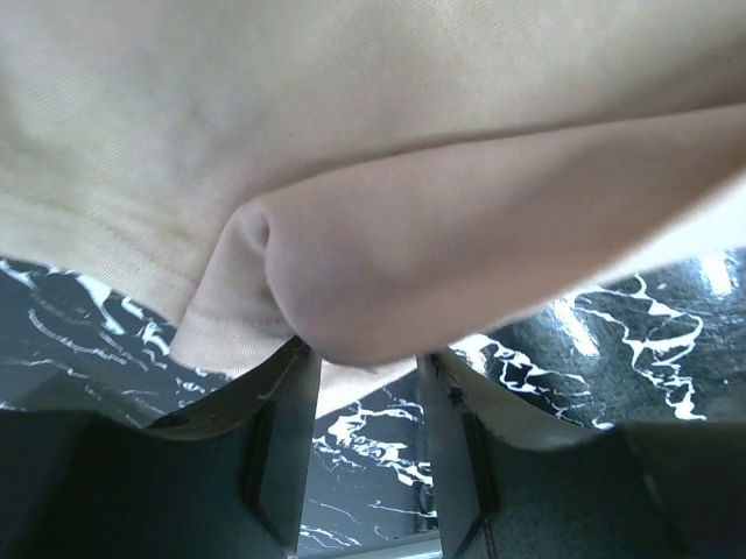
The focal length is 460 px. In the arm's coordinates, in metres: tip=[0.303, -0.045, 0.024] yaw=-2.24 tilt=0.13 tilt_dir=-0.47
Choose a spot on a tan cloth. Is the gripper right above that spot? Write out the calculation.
Tan cloth: pixel (374, 179)
Going straight down, the gripper lands at: (370, 310)
Offset right in the picture ≈ 0.001 m
Offset up in the picture ≈ 0.058 m
Picture right, in the arm's axes = (cos(yaw), sin(yaw)) = (cos(-2.24), sin(-2.24)) = (-0.620, -0.784)
Picture up, in the arm's axes = (-sin(yaw), cos(yaw)) = (0.784, -0.620)
Move = offset right * picture right + offset up * picture up = 0.001 * (-0.620, -0.784) + 0.058 * (0.784, -0.620) = (0.045, -0.037) m
Target = tip + move = (0.303, -0.045) + (0.045, -0.037) = (0.348, -0.082) m
Length of the move = sqrt(0.045^2 + (-0.037)^2) = 0.058 m
Lined up (within 0.02 m)? 0.058 >= 0.02, so no
